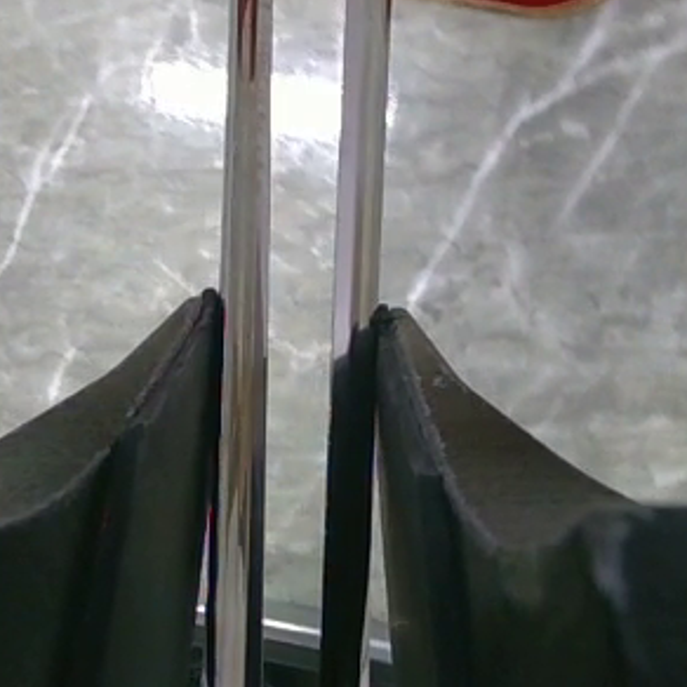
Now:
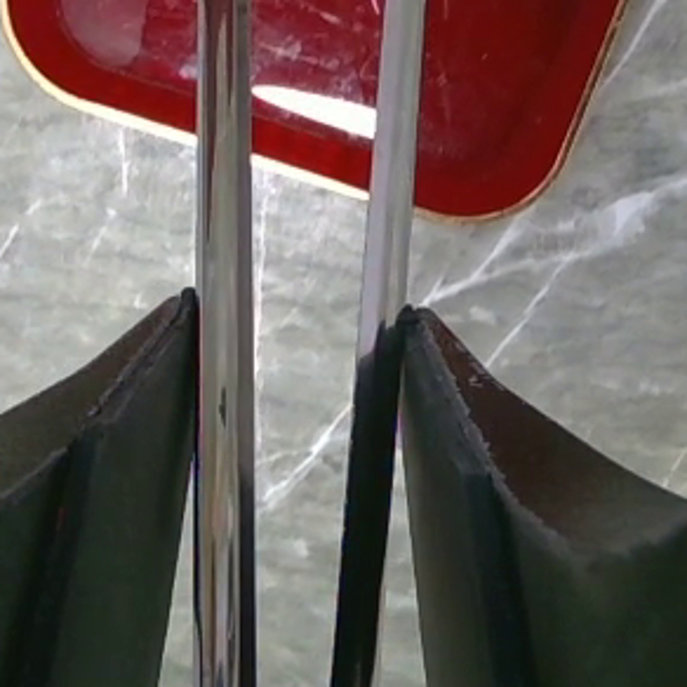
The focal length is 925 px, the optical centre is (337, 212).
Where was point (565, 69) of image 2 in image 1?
out of view
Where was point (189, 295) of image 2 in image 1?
on the gripper
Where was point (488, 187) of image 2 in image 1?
out of view
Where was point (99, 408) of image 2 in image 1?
on the gripper
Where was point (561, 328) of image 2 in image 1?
[657, 132]
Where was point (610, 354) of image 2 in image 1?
out of view
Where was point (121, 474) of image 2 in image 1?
on the gripper
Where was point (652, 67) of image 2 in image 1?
out of view
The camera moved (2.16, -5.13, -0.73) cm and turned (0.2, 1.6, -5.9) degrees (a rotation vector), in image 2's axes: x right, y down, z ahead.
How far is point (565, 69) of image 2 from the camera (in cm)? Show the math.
In image 1: out of view, so can't triangulate
Depth ≈ 26.3 cm
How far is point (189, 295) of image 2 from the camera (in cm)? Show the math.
In image 1: it moves with the camera, so can't triangulate
Depth ≈ 15.0 cm
